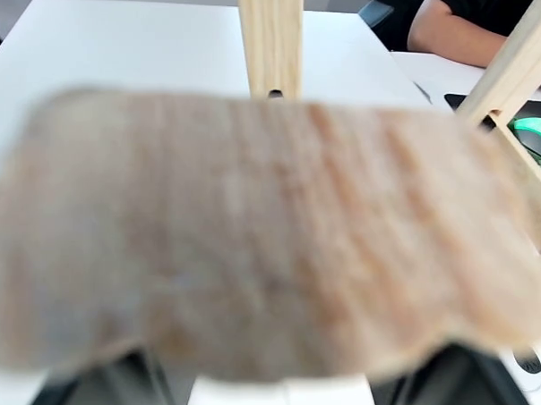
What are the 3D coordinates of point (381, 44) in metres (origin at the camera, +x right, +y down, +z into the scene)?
(0.236, -0.337, 0.595)

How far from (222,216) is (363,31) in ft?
2.31

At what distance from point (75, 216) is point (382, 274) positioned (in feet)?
0.25

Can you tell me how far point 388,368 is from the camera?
58 mm

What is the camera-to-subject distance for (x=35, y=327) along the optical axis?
0.05 meters

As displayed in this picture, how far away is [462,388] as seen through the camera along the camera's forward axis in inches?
1.93

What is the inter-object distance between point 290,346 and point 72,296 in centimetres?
4.5

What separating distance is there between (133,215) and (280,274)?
38mm

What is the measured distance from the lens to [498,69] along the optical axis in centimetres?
17.9

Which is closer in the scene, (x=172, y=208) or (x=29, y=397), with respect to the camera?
(x=172, y=208)

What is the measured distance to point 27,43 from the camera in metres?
0.45

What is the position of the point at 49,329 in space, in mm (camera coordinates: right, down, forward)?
(-39, 23, 48)

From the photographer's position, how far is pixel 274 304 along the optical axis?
6.0 centimetres

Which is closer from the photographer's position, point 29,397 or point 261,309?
point 261,309

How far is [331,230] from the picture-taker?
68 mm

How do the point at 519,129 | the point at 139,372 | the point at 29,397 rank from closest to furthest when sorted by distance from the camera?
the point at 139,372, the point at 29,397, the point at 519,129

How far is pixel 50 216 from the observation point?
6.8cm

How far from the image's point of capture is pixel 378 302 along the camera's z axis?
0.203 ft

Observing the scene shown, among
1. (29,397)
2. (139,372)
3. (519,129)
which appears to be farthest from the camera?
(519,129)

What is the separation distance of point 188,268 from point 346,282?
37 millimetres

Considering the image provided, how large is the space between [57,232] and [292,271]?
2.20 inches

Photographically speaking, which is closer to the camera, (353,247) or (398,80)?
(353,247)

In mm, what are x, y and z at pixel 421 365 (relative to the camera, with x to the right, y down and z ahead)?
(33, 35, 57)
